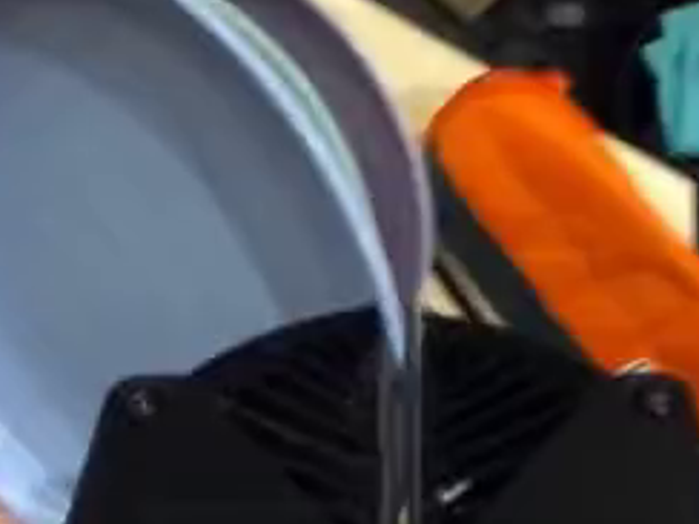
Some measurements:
<question>Check whether the distance from the camera to the point at column 21, row 233 is below 14 centimetres. True or false?</question>
<answer>false</answer>
<question>Determine whether the point at column 64, row 44 is positioned farther from the camera than the point at column 462, row 35. True or false?</question>
<answer>false</answer>
<question>Say which is nearer to the lens: the point at column 110, row 70 or the point at column 528, row 284.</question>
<answer>point at column 110, row 70</answer>
<question>The point at column 110, row 70 and the point at column 528, row 284: distance? I need it in centimeters. Just the number.</question>
<answer>32.8</answer>
<question>What is the true 3D distance from the point at column 402, row 216 to the point at column 462, row 35? I need it in centimeters. Just the number.</question>
<answer>164.9</answer>
<question>between the point at column 651, row 356 and the point at column 402, row 216 which is further from camera</question>
<answer>point at column 651, row 356</answer>
<question>Distance from the point at column 64, row 44 to the point at column 21, row 233? I need it in centimeters. Just the number.</question>
<answer>5.2</answer>
